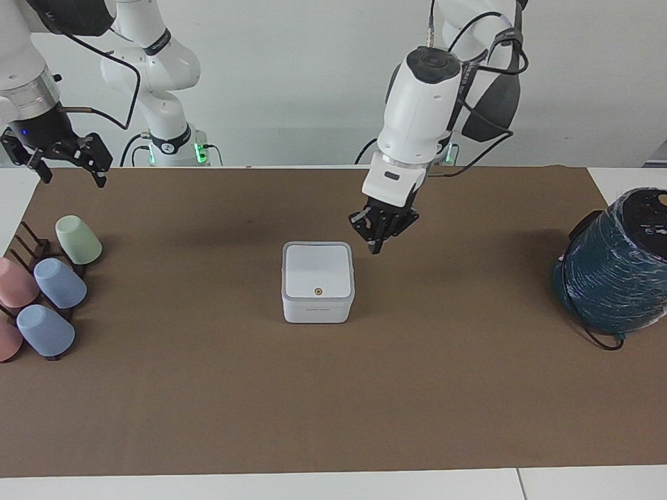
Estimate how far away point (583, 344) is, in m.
0.942
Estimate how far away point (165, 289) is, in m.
0.995
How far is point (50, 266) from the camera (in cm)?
87.8
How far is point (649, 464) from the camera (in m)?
0.804
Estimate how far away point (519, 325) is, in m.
0.960
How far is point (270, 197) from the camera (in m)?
1.173
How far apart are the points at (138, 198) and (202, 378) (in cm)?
54.7
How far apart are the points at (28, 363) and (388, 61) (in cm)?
154.3
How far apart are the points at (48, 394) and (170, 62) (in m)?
0.812
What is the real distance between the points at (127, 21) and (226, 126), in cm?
91.5
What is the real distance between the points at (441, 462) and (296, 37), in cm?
144.8
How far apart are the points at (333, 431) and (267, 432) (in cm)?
12.6
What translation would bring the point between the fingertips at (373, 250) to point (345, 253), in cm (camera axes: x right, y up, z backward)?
-4.0, -0.6, -13.0
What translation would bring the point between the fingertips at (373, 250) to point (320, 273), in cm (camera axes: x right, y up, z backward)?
-9.5, -4.8, -9.6
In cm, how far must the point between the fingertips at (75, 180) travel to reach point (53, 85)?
19.1
